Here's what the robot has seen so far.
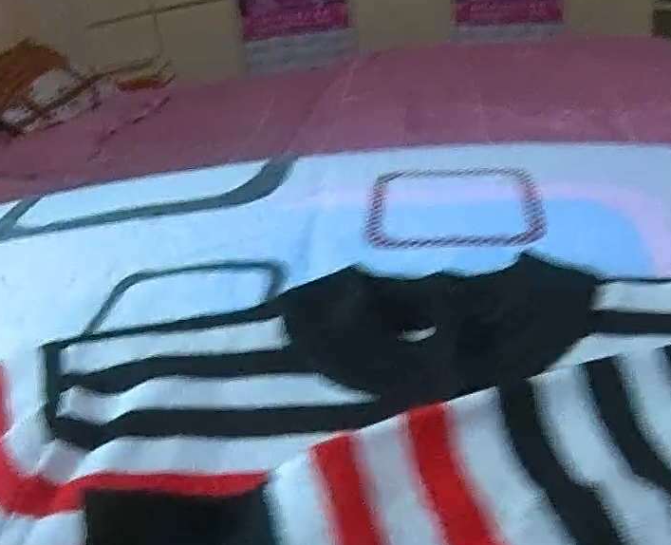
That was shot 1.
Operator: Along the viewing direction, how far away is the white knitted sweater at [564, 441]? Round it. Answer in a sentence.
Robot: The scene depth at the white knitted sweater at [564, 441] is 25 centimetres.
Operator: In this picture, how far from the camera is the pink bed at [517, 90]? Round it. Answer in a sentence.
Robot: Seen from the camera, the pink bed at [517, 90] lies at a depth of 147 centimetres.
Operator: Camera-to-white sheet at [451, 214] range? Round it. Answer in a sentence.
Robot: The z-distance from the camera to the white sheet at [451, 214] is 44 centimetres.
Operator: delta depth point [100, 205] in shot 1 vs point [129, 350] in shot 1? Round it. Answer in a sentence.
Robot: From the camera, point [100, 205] in shot 1 is more distant than point [129, 350] in shot 1 by 19 centimetres.
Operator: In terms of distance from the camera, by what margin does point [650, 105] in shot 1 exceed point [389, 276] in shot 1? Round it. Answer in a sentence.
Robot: Seen from the camera, point [650, 105] in shot 1 lies further off than point [389, 276] in shot 1 by about 97 centimetres.
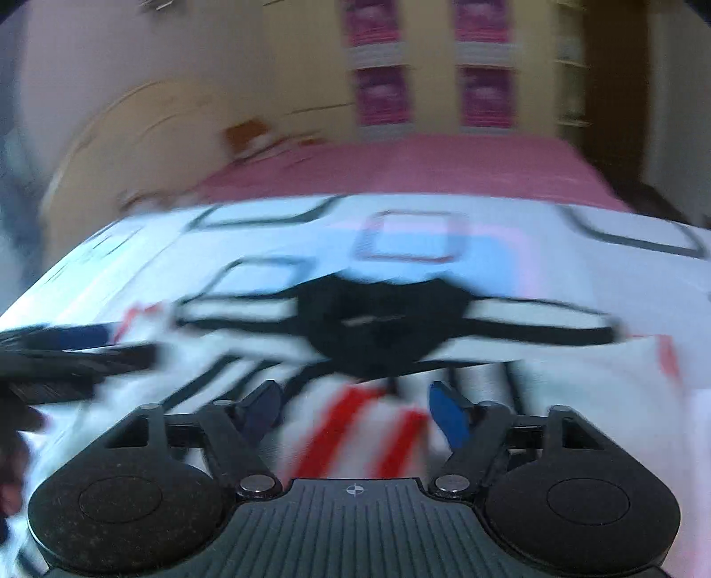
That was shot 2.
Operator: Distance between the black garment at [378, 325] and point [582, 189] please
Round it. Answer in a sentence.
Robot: The distance from the black garment at [378, 325] to point [582, 189] is 116 centimetres.
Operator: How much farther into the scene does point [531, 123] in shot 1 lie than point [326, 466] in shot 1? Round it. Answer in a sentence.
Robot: Relative to point [326, 466] in shot 1, point [531, 123] in shot 1 is further back by 102 centimetres.
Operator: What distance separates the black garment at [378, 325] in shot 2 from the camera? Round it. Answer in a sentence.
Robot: Relative to the camera, the black garment at [378, 325] in shot 2 sits at a depth of 26 centimetres.
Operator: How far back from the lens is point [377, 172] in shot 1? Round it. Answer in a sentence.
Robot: The estimated depth of point [377, 172] in shot 1 from the camera is 51 centimetres.
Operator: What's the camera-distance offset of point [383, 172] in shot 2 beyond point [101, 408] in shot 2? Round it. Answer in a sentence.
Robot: The depth gap between point [101, 408] in shot 2 and the farther point [383, 172] in shot 2 is 104 centimetres.
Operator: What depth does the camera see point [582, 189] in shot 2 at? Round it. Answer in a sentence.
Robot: The camera's distance to point [582, 189] in shot 2 comes out to 96 centimetres.
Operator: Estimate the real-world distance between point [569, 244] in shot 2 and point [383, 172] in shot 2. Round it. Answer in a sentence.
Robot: The Euclidean distance from point [569, 244] in shot 2 to point [383, 172] in shot 2 measures 106 centimetres.
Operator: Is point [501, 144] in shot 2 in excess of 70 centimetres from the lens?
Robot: Yes.
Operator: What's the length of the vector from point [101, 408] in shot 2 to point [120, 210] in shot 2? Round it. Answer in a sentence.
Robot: Point [120, 210] in shot 2 lies at a distance from point [101, 408] in shot 2 of about 118 centimetres.
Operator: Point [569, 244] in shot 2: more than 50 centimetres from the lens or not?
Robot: No.
